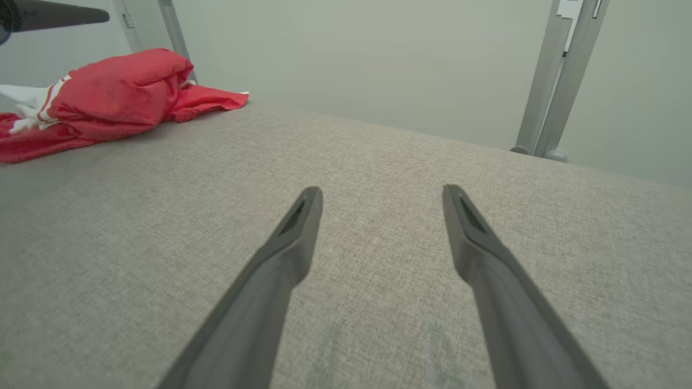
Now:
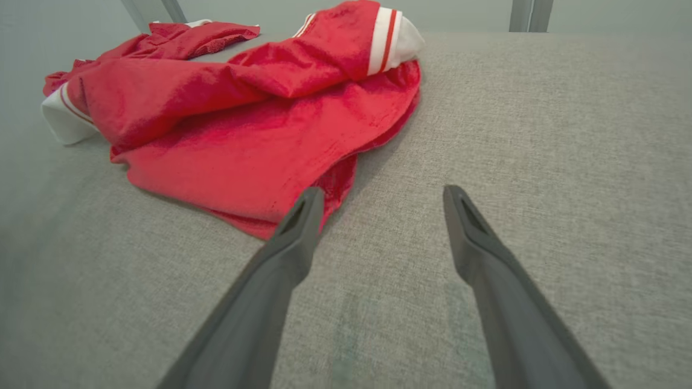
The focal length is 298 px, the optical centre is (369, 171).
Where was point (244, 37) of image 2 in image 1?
[224, 107]
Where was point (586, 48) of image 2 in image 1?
[620, 223]
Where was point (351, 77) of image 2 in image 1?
hidden
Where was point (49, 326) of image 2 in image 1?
out of view
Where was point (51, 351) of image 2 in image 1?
out of view
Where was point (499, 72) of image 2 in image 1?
hidden
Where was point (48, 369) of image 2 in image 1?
out of view
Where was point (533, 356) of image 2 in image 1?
on the gripper
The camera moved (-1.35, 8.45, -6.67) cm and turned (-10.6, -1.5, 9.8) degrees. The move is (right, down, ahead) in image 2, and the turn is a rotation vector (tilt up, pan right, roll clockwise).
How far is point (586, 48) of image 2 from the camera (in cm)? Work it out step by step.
In image 1: (620, 223)
Lens distortion: too large to triangulate
Depth by eye ≈ 28.1 cm
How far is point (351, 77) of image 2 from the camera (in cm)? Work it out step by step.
In image 1: hidden, so can't triangulate
Depth by eye ≈ 23.0 cm
